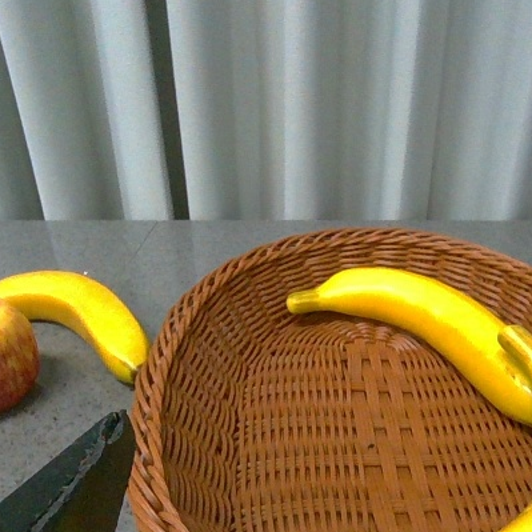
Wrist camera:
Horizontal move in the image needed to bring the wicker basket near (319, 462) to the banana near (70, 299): left.
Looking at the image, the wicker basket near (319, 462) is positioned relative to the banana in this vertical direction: down.
